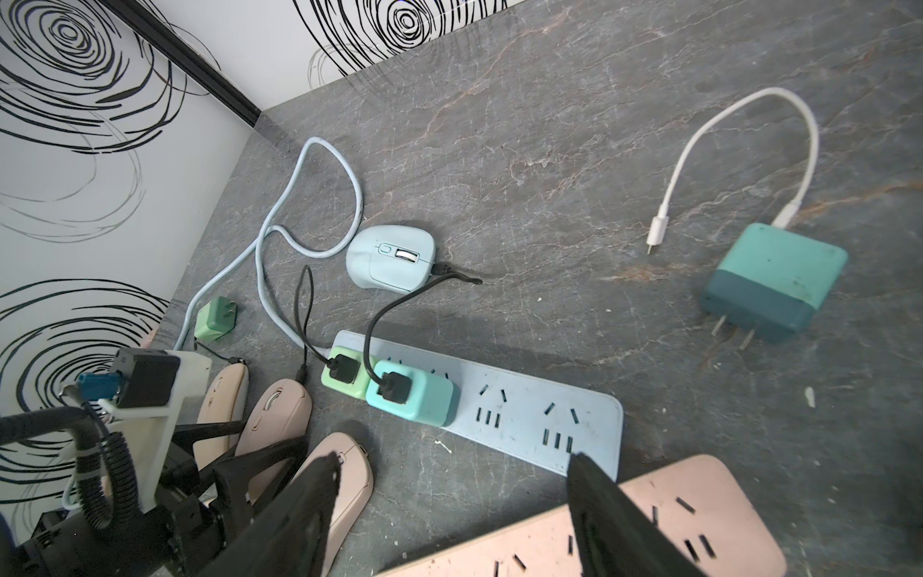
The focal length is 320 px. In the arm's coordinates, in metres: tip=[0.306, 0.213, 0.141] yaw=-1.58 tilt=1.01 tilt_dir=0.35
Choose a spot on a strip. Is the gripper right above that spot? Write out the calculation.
Strip: at (523, 414)
Spot straight below the gripper: (546, 465)
Gap right in the picture ~ -0.010 m
Gap up in the picture ~ 0.025 m
Picture right, in the arm's axes = (cos(yaw), sin(yaw)) = (cos(-1.58), sin(-1.58)) = (-0.009, -1.000)
Picture up, in the arm's axes = (-sin(yaw), cos(yaw)) = (1.000, -0.009)
Move = gap right * picture right + gap up * picture up = -0.010 * (-0.009, -1.000) + 0.025 * (1.000, -0.009) = (0.025, 0.010) m
Goal = tip + move = (0.306, 0.213) + (0.025, 0.010) = (0.331, 0.223) m
Distance to move = sqrt(0.025**2 + 0.010**2) = 0.027 m
Lined up (within 0.02 m)? 0.027 >= 0.02, so no
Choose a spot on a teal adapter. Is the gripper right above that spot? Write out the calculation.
Teal adapter: at (773, 279)
Spot straight below the gripper: (546, 465)
Gap right in the picture ~ 0.121 m
Gap up in the picture ~ 0.078 m
Picture right, in the arm's axes = (cos(yaw), sin(yaw)) = (cos(-1.58), sin(-1.58)) = (-0.009, -1.000)
Picture up, in the arm's axes = (-sin(yaw), cos(yaw)) = (1.000, -0.009)
Move = gap right * picture right + gap up * picture up = 0.121 * (-0.009, -1.000) + 0.078 * (1.000, -0.009) = (0.077, -0.122) m
Goal = tip + move = (0.306, 0.213) + (0.077, -0.122) = (0.383, 0.091) m
Distance to move = sqrt(0.077**2 + (-0.122)**2) = 0.144 m
Lined up (within 0.02 m)? 0.144 >= 0.02, so no
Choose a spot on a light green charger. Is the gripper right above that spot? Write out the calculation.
Light green charger: at (350, 388)
Spot straight below the gripper: (546, 465)
Gap right in the picture ~ -0.102 m
Gap up in the picture ~ 0.038 m
Picture right, in the arm's axes = (cos(yaw), sin(yaw)) = (cos(-1.58), sin(-1.58)) = (-0.009, -1.000)
Picture up, in the arm's axes = (-sin(yaw), cos(yaw)) = (1.000, -0.009)
Move = gap right * picture right + gap up * picture up = -0.102 * (-0.009, -1.000) + 0.038 * (1.000, -0.009) = (0.039, 0.102) m
Goal = tip + move = (0.306, 0.213) + (0.039, 0.102) = (0.345, 0.315) m
Distance to move = sqrt(0.039**2 + 0.102**2) = 0.109 m
Lined up (within 0.02 m)? 0.109 >= 0.02, so no
